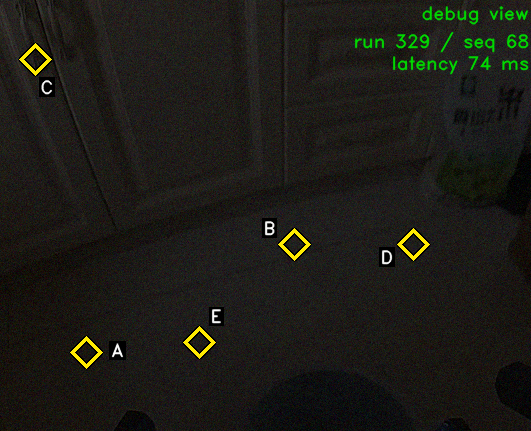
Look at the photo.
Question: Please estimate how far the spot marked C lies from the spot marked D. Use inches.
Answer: 36.1

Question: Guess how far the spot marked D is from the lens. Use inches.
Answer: 41.3

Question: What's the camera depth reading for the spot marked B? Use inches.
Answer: 41.8

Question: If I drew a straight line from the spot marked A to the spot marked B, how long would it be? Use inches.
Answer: 21.8

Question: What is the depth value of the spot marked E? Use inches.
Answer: 35.5

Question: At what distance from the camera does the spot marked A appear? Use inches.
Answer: 35.3

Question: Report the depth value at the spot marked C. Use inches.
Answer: 23.8

